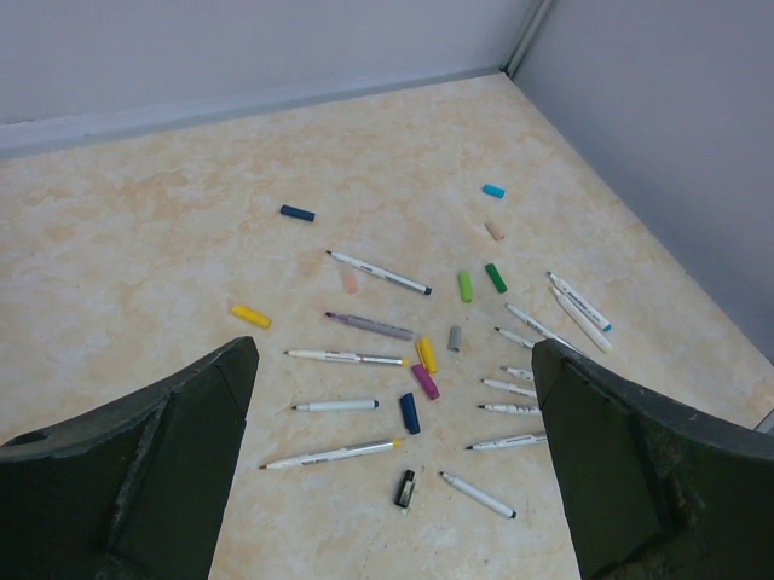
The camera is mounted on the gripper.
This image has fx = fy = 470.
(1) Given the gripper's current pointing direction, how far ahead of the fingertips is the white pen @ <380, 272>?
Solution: 0.303 m.
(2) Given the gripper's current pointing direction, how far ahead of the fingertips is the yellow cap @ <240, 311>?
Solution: 0.220 m.
